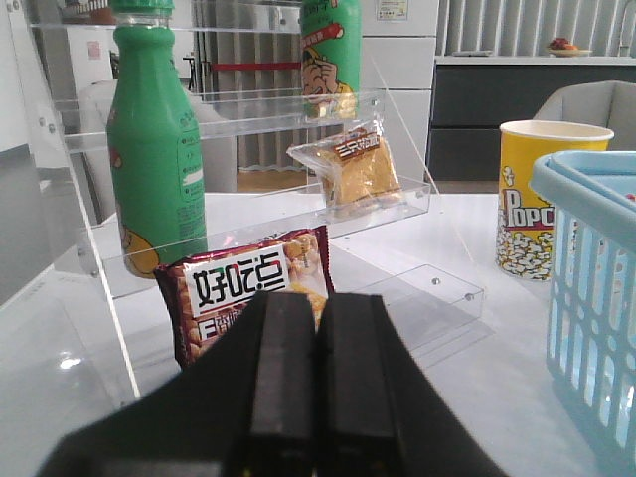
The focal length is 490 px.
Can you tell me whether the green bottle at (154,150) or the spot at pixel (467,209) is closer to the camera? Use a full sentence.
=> Of the green bottle at (154,150) and the spot at pixel (467,209), the lower depth value goes to the green bottle at (154,150).
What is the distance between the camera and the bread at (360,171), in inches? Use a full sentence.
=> Along the camera's viewing axis, the bread at (360,171) is 19 inches out.
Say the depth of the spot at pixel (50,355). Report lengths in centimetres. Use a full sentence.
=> Along the camera's viewing axis, the spot at pixel (50,355) is 45 centimetres out.
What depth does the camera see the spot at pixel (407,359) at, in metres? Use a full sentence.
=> The spot at pixel (407,359) is at a depth of 0.09 metres.
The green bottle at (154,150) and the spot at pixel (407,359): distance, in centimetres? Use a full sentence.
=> As the crow flies, the green bottle at (154,150) to the spot at pixel (407,359) is 30 centimetres.
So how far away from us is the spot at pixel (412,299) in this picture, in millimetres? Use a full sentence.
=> The estimated depth of the spot at pixel (412,299) from the camera is 554 millimetres.
